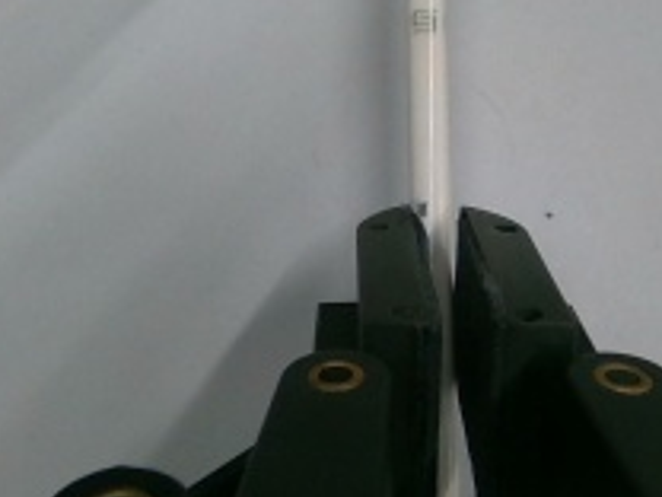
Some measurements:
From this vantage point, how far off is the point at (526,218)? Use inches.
4.9 in.
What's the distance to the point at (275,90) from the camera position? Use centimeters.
13.4 cm.
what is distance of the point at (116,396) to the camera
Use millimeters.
110 mm.
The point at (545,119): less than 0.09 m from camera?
No.
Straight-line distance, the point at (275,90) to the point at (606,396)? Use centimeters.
9.0 cm.
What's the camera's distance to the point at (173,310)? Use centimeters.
11.6 cm.
